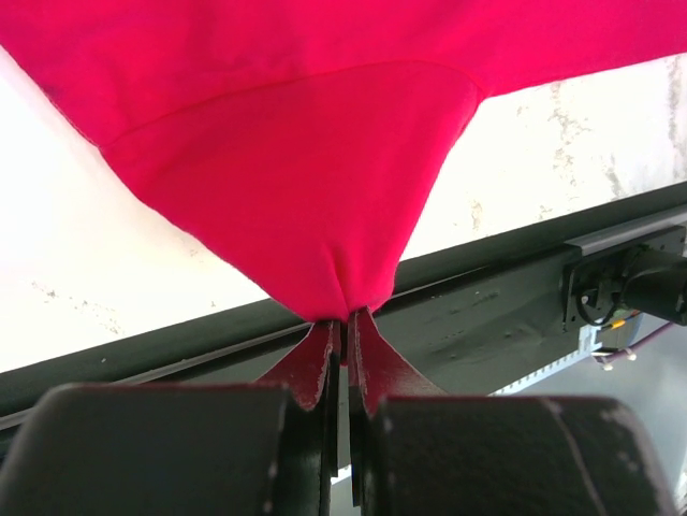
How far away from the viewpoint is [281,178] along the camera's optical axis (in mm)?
220

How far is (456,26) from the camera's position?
0.255 m

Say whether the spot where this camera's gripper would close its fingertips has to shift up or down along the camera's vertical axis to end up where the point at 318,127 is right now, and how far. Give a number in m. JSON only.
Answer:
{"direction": "up", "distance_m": 0.090}

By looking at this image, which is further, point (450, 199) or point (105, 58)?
point (450, 199)

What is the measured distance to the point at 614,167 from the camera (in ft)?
1.253

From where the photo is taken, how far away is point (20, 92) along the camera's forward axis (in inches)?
6.82

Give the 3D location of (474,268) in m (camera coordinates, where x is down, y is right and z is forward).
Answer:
(0.007, 0.101, 0.337)

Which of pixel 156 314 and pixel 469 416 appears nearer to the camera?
pixel 469 416

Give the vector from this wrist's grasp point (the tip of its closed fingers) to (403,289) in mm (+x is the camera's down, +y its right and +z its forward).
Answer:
(3, 41, 158)

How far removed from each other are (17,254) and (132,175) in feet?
0.199

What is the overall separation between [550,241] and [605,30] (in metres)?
0.171

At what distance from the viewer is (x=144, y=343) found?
0.227 meters

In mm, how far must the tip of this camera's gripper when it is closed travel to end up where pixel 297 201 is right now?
89

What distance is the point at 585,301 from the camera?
39.5 cm

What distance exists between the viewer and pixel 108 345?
0.218m

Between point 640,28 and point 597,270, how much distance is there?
208 millimetres

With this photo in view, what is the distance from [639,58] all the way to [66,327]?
463 mm

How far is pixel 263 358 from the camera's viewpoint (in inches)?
10.22

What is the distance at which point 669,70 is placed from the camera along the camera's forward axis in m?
0.382

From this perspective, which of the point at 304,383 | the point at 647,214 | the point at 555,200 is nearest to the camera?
the point at 304,383

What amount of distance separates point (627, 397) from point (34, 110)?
0.633 m

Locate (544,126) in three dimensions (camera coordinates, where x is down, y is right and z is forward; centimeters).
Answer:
(-10.4, 15.2, 32.5)

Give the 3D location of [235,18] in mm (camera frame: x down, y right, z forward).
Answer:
(-115, -54, 199)

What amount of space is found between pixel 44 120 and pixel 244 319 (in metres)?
0.138

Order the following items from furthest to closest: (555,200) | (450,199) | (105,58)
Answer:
(555,200)
(450,199)
(105,58)

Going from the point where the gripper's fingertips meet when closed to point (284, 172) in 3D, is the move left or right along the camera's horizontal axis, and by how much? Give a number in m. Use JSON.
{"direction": "left", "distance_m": 0.032}

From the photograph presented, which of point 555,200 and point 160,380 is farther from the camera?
point 555,200
